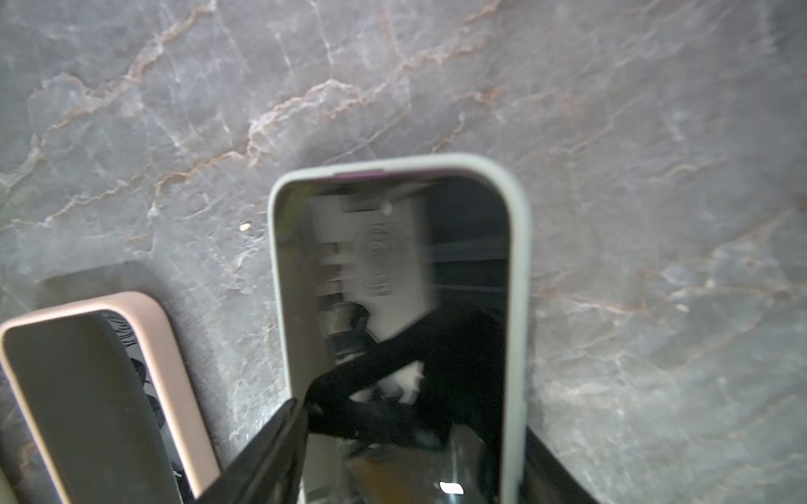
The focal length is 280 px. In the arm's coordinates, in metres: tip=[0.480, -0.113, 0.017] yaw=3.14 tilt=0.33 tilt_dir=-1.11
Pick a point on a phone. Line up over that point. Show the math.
Phone: pixel (93, 368)
Spot straight below the gripper: (400, 398)
Gap right in the image ~ -0.124 m
Gap up in the image ~ 0.002 m
Image right, in the arm's axes = (cos(yaw), sin(yaw)) = (cos(3.14), sin(3.14)) = (-1.000, 0.002)
Image up, in the arm's axes = (-sin(yaw), cos(yaw)) = (-0.002, -1.000)
Move = gap right * image right + gap up * image up = -0.124 * (-1.000, 0.002) + 0.002 * (-0.002, -1.000) = (0.124, -0.002) m
Goal = tip + move = (0.480, -0.113) + (0.124, -0.002) = (0.604, -0.115) m
Length of the move = sqrt(0.124**2 + (-0.002)**2) = 0.124 m
Lined up already (within 0.02 m)? 0.124 >= 0.02, so no
